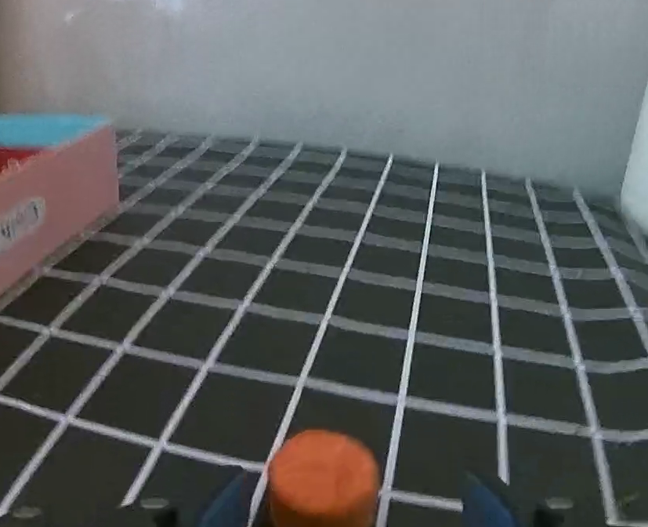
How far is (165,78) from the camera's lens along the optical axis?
0.54 m

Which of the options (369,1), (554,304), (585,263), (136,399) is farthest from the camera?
(369,1)

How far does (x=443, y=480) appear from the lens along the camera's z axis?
0.589ft

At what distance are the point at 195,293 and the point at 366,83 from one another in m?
0.30

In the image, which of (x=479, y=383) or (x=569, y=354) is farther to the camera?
(x=569, y=354)

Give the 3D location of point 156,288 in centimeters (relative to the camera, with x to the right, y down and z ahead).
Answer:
(-8.2, 1.1, 27.7)

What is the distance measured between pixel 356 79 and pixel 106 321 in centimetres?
33.7

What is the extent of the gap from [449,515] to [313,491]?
0.193ft

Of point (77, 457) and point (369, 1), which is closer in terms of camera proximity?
point (77, 457)

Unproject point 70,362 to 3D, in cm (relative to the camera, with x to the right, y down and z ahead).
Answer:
(-10.4, 3.8, 22.0)

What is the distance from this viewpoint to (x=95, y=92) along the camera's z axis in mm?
560

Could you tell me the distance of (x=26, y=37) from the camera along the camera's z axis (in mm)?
552

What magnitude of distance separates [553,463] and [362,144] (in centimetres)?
38.0

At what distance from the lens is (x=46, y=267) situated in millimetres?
289

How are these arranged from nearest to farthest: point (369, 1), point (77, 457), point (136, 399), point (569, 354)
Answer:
point (77, 457), point (136, 399), point (569, 354), point (369, 1)

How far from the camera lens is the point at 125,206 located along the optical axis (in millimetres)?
367

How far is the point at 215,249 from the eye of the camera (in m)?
0.32

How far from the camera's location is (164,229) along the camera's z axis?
0.34 metres

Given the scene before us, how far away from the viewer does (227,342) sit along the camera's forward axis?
0.24m

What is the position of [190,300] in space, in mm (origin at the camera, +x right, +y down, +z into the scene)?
(-63, 17, 270)

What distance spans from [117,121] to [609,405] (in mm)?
525

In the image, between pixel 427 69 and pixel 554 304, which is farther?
pixel 427 69

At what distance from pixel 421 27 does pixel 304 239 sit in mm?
249
